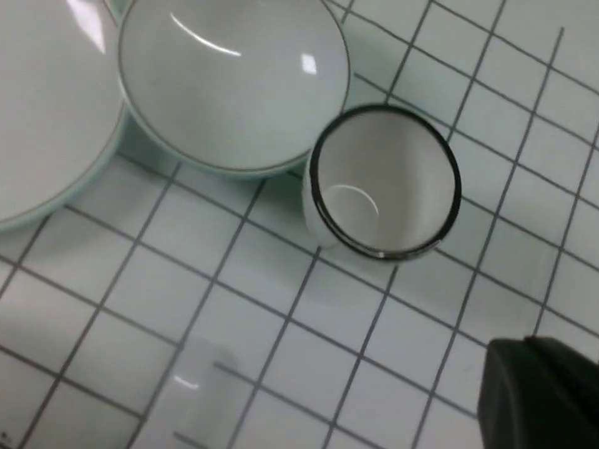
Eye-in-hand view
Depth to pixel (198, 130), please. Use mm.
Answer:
About 332 millimetres.
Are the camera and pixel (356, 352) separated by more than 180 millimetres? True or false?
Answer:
True.
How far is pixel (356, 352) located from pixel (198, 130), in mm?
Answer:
About 158 millimetres.
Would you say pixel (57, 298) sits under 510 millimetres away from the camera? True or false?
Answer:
True.
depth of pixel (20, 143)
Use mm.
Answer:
About 311 millimetres.
